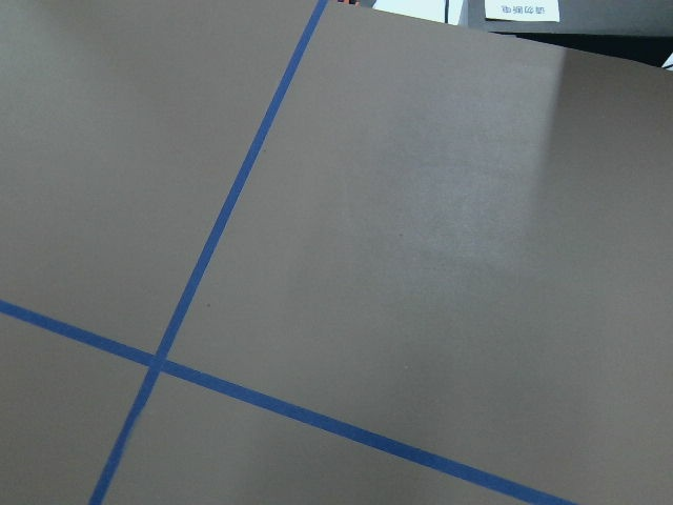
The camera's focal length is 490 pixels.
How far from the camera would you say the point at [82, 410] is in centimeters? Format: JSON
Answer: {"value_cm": 38.3}
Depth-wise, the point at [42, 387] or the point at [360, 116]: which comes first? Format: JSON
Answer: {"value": "point at [42, 387]"}
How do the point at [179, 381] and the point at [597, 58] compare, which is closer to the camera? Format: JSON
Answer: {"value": "point at [179, 381]"}
